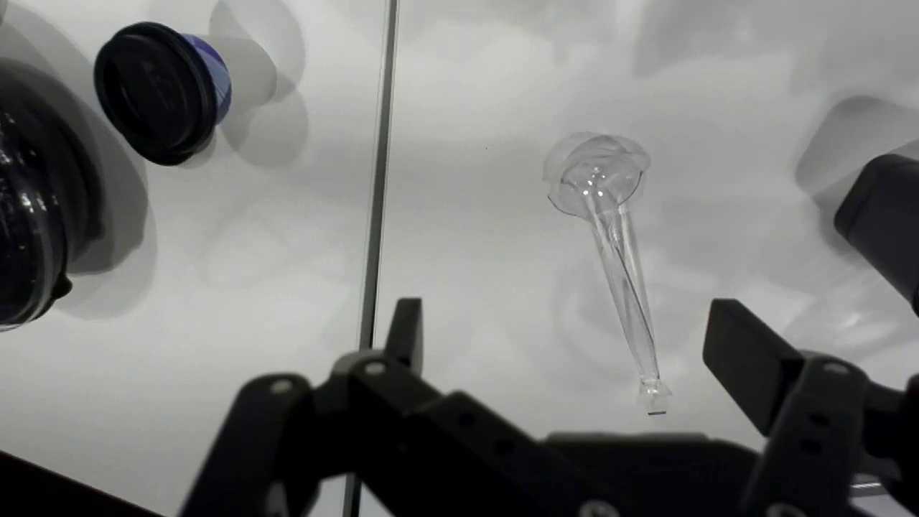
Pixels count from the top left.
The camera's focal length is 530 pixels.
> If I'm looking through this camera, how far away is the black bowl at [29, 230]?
~41 cm
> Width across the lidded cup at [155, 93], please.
~8 cm
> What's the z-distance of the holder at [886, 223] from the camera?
~29 cm
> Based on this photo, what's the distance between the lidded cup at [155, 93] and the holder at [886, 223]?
~43 cm
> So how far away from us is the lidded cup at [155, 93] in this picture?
~32 cm
